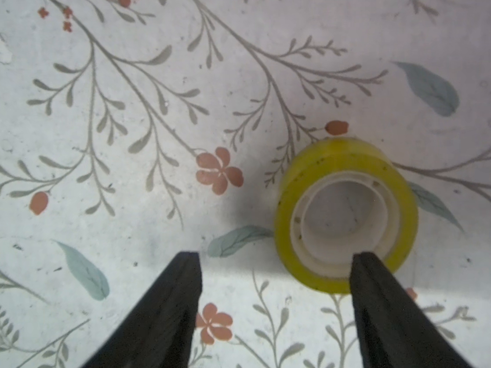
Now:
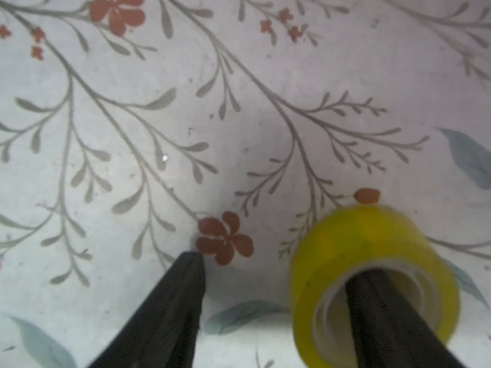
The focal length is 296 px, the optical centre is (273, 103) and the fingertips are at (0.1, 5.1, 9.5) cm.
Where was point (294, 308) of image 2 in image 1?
[275, 225]
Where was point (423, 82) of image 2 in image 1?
[376, 22]
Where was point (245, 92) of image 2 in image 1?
[225, 44]
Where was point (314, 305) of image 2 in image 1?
[290, 220]
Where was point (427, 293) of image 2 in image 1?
[387, 201]
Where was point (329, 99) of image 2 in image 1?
[296, 44]
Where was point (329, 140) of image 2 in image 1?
[299, 80]
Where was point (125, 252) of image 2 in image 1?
[141, 185]
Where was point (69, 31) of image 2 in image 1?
[89, 7]
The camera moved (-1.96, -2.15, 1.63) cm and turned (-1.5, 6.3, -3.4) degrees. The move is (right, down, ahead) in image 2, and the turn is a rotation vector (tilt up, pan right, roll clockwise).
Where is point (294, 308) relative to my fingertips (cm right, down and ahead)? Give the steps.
In image 1: (275, 225)
Lens distortion: small
With the camera's turn undone = (275, 225) rotated by (1.5, -6.3, 3.4) degrees = (236, 216)
Parallax in y = 216 - 308 = -92 px
Pixels from centre = 216 - 103 = 113 px
Depth = (focal length * move down - pixels from centre * move ahead) / parallax = (296 * (-2.15) - 113 * 1.63) / (-92) = (-636.4 - 184.19) / (-92) = -820.59 / (-92) = 8.9 cm
Right of the camera ~ 0.6 cm
Down from the camera ~ 5.8 cm
Offset = (right, down, depth) - fingertips = (0.6, 5.8, 8.9) - (0.1, 5.1, 9.5) = (0.5, 0.7, -0.6) cm
Between the fingers? yes
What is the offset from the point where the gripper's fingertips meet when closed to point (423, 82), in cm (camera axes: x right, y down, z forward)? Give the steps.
In image 1: (376, 22)
Lens distortion: small
With the camera's turn undone = (376, 22) rotated by (1.5, -6.3, 3.4) degrees = (346, 22)
Parallax in x = 346 - 423 = -77 px
Pixels from centre = 346 - 273 = 73 px
Depth = (focal length * move right - pixels from centre * move ahead) / parallax = (296 * (-1.96) - 73 * 1.63) / (-77) = (-580.16 - 118.99) / (-77) = -699.15 / (-77) = 9.1 cm
Right of the camera = (x - centre x) * depth / focal length = (423 - 273) * 9.1 / 296 = 4.6 cm
Down from the camera = (y - centre y) * depth / focal length = (82 - 103) * 9.1 / 296 = -0.6 cm
Offset = (right, down, depth) - fingertips = (4.6, -0.6, 9.1) - (0.1, 5.1, 9.5) = (4.5, -5.7, -0.4) cm
Between the fingers? no
